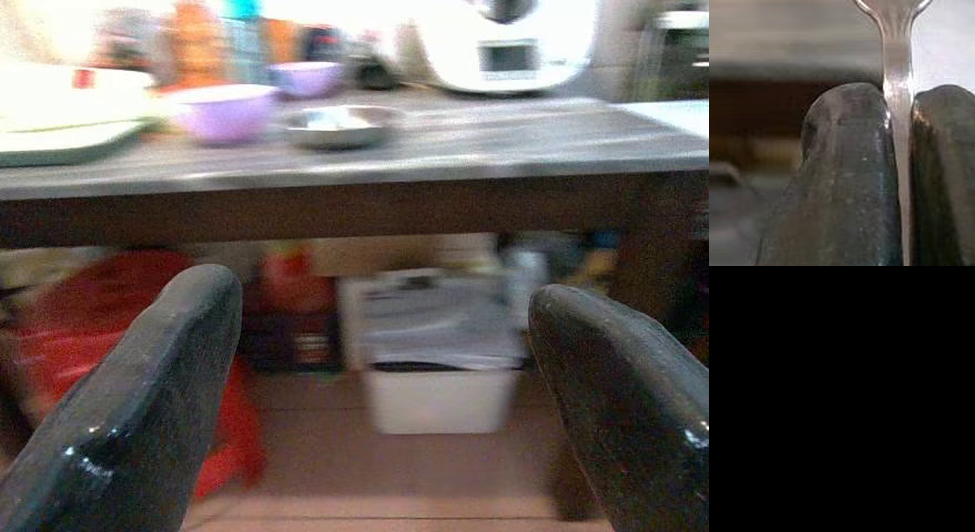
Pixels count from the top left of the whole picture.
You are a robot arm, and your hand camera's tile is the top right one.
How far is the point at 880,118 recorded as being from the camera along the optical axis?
0.085 m

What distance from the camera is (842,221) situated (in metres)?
0.062

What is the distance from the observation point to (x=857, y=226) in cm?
6.1

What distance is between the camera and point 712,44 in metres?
0.527

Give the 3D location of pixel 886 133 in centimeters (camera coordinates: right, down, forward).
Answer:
(0.6, 0.0, 8.0)

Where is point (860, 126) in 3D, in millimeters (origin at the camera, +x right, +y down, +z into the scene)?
(3, -1, 81)

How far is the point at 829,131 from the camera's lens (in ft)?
0.270

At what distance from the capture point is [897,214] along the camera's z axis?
6.5cm

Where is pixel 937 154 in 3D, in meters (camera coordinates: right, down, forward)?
(0.013, 0.003, 0.074)

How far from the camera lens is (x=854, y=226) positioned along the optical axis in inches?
2.42

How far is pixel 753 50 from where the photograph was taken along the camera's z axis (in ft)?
1.685

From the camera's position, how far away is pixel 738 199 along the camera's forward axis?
3.412ft
